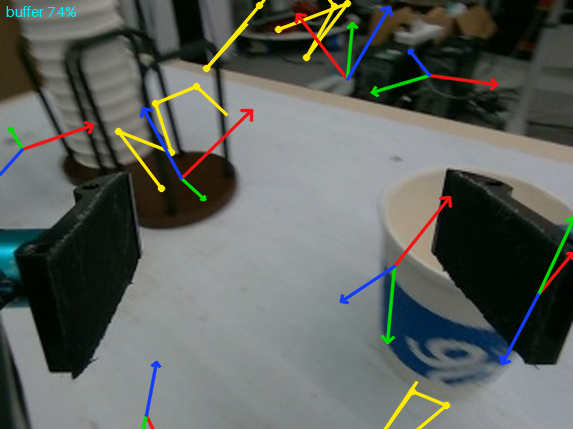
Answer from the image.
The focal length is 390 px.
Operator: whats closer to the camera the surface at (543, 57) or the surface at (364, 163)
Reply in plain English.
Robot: Checking the surface at (543, 57) against the surface at (364, 163), the one with less depth is the surface at (364, 163).
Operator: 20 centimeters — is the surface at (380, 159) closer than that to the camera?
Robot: No.
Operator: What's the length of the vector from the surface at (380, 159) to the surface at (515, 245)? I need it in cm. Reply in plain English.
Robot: From the surface at (380, 159) to the surface at (515, 245) it is 30.2 centimeters.
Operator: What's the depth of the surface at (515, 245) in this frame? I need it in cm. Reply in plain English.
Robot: From the viewpoint of this photo, the surface at (515, 245) is 8.0 centimeters away.
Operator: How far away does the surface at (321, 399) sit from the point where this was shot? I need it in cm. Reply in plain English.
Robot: The surface at (321, 399) is at a depth of 19.6 centimeters.
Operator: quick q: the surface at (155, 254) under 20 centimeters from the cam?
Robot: No.
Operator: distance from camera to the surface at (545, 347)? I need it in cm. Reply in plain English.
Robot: Along the camera's viewing axis, the surface at (545, 347) is 7.6 centimeters out.
